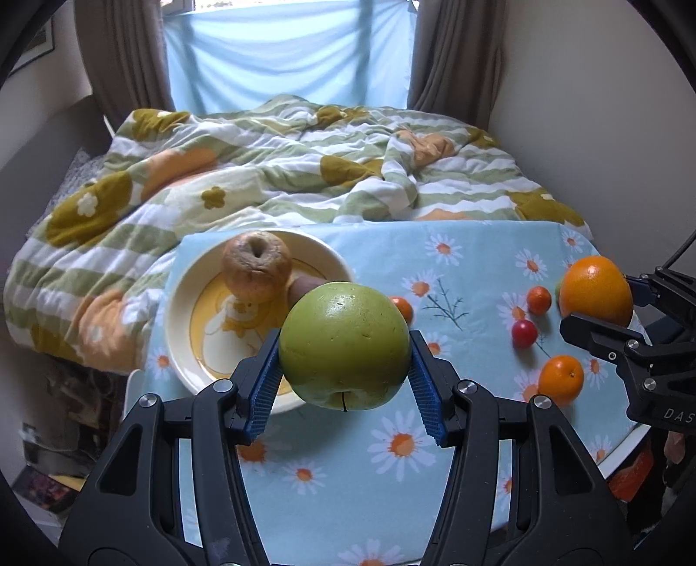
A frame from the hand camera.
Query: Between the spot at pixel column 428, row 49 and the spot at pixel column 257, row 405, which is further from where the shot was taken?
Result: The spot at pixel column 428, row 49
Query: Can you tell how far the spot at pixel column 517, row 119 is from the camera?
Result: Around 92.7 cm
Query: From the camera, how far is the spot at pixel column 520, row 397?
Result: Around 21.6 cm
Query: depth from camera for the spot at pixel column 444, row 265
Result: Around 32.2 cm
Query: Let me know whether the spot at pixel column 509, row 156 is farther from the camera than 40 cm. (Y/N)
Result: Y
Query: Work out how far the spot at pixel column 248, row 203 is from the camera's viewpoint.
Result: Around 65.1 cm
